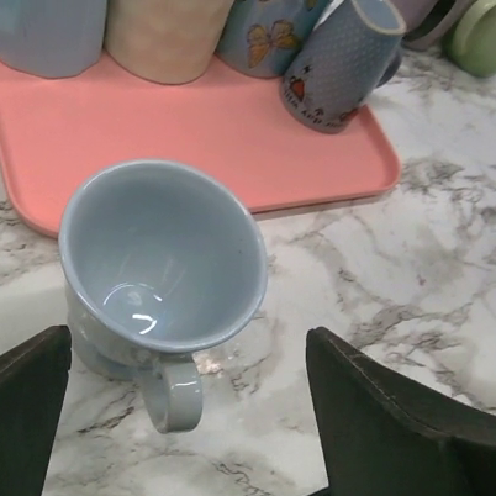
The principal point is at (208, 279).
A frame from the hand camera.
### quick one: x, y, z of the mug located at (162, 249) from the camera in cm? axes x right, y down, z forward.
(-2.2, -1.4, 23.3)

